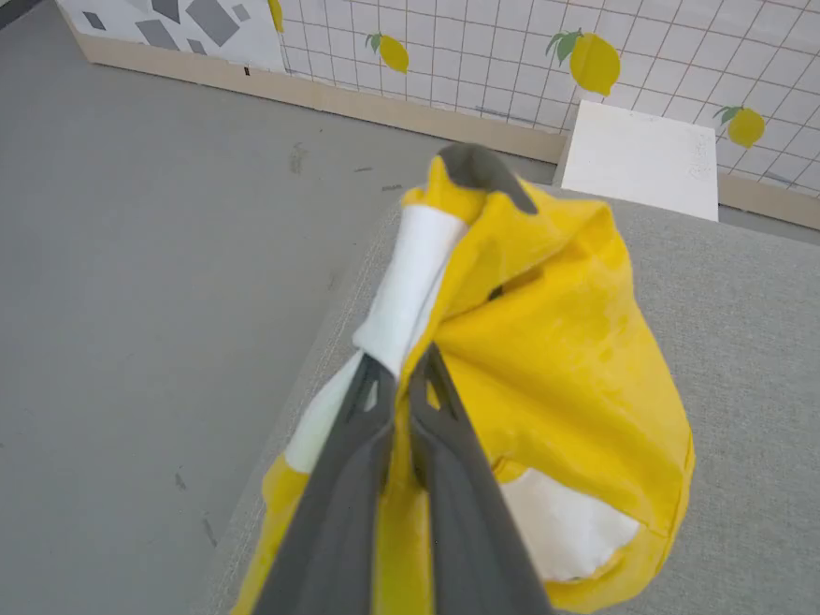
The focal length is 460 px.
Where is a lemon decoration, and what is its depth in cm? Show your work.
Position in the image: (392, 54)
Edge pixels: (374, 35), (407, 68)
Size in the image = sqrt((407 - 374)^2 + (68 - 35)^2) = 47 px
Real size: about 7.8 cm
Depth = focal length * real size / size in the image = 460 * 7.8 / 47 = 76.3 cm
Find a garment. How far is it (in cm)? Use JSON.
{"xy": [596, 490], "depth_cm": 12.1}
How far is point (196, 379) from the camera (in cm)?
67.9
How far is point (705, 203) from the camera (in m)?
0.637
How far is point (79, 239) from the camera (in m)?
0.826
